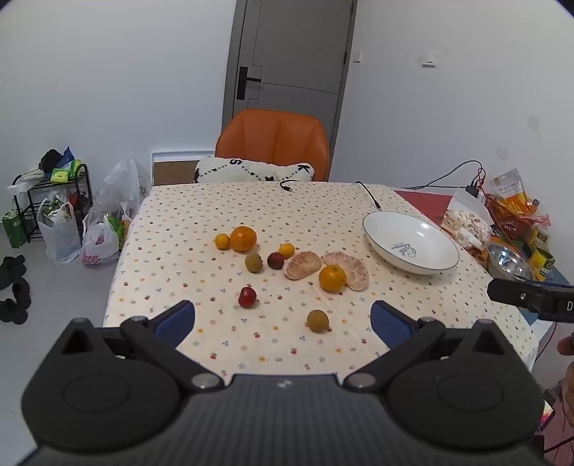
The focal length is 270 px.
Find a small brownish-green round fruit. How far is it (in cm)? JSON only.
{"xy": [318, 321], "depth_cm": 30.4}
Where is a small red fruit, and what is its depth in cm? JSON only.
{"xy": [248, 295], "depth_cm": 32.6}
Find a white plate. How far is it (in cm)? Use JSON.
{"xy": [413, 245], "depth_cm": 51.6}
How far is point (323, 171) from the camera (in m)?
1.054
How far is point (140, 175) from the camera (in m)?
1.518
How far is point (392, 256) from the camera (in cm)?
41.3
